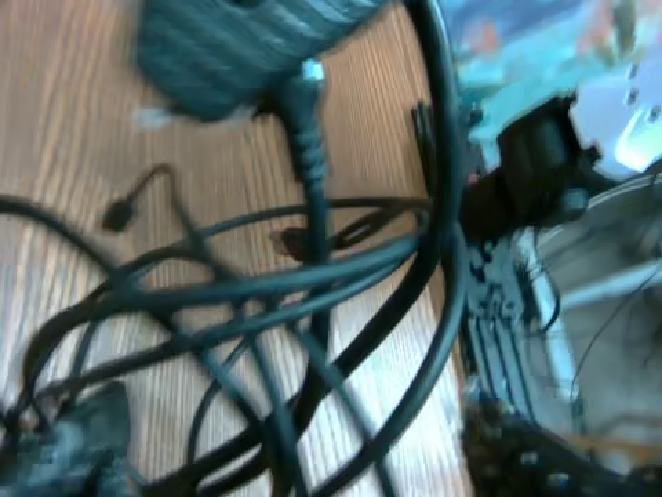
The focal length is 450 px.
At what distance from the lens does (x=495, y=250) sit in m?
0.439

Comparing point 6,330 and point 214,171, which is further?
point 214,171

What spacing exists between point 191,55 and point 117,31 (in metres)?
0.415

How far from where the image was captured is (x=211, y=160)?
1.280ft

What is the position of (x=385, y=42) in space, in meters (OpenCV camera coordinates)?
(0.066, -0.255, 0.558)

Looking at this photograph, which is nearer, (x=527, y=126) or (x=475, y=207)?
(x=527, y=126)

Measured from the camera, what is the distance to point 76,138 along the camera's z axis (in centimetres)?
34.4

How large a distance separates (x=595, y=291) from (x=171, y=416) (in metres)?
1.511

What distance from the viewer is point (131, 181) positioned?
351 mm

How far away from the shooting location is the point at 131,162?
0.357m

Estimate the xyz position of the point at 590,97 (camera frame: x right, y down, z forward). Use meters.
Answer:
(0.180, -0.105, 0.319)

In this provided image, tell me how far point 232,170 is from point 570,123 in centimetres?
26.8

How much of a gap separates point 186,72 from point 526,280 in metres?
0.464

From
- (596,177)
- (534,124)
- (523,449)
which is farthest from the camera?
(534,124)

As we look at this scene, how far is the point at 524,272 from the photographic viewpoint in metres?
0.468

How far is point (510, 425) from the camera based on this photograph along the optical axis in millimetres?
79

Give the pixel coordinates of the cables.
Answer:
[275, 304]

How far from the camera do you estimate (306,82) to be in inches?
2.73
